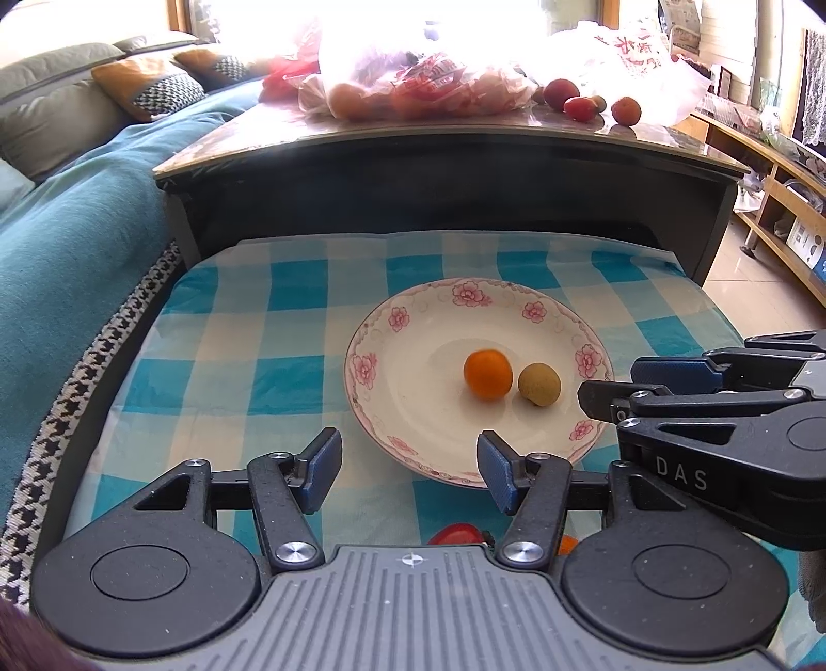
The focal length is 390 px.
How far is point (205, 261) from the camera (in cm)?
33.5
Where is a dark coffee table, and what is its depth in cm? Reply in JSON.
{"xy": [465, 171], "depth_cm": 31.7}
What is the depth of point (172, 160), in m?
0.28
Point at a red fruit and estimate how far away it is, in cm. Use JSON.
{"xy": [457, 534], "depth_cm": 17.9}
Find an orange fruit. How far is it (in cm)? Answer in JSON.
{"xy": [487, 374], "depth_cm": 24.4}
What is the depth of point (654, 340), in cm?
29.7
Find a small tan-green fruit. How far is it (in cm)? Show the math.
Pixel: (538, 383)
Edges: (529, 401), (551, 367)
Size in the image = sqrt((551 - 529)**2 + (401 - 367)**2) = 40 px
Physical size ~ 2.7 cm
Depth = focal length * physical size / size in the image = 390 * 2.7 / 40 = 26.3 cm
